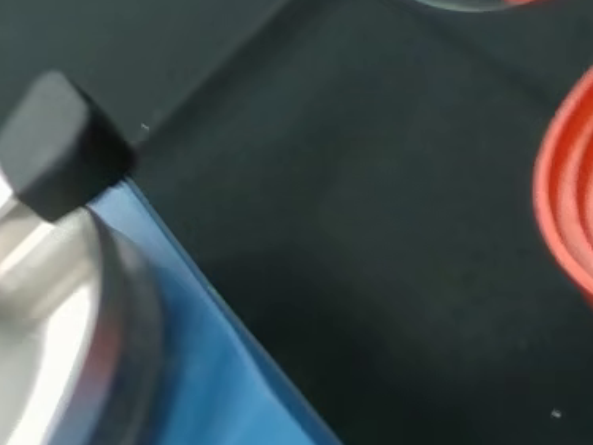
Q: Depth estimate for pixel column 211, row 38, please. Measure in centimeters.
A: 48 cm
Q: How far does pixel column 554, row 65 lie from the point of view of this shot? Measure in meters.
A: 0.34 m
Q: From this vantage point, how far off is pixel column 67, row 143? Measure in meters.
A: 0.24 m
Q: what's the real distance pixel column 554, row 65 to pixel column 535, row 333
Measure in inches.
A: 4 in
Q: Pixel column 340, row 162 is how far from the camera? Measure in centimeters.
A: 37 cm
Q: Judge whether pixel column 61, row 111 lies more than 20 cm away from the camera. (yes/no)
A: yes
